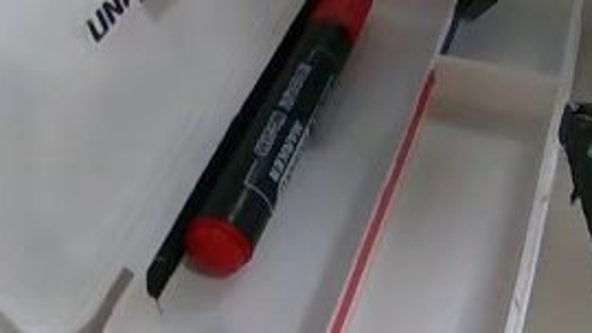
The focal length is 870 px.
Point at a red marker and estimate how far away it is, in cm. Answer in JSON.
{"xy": [224, 233], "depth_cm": 22.3}
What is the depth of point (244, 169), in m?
0.24
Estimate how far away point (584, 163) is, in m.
0.10
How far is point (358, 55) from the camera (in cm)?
28.8
